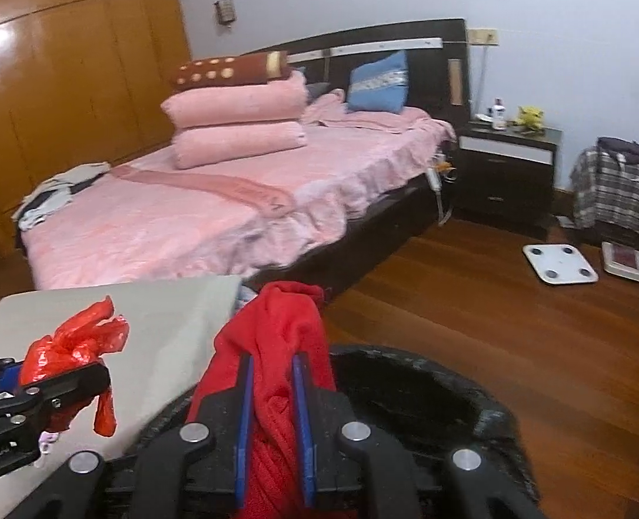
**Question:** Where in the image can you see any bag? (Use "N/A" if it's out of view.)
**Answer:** (73, 346)

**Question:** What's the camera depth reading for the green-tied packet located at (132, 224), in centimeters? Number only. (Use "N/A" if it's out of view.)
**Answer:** N/A

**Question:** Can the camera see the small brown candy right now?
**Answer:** No

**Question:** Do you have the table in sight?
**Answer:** Yes

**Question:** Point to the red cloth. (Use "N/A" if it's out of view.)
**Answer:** (279, 381)

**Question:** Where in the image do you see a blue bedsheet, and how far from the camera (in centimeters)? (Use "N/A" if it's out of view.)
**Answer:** N/A

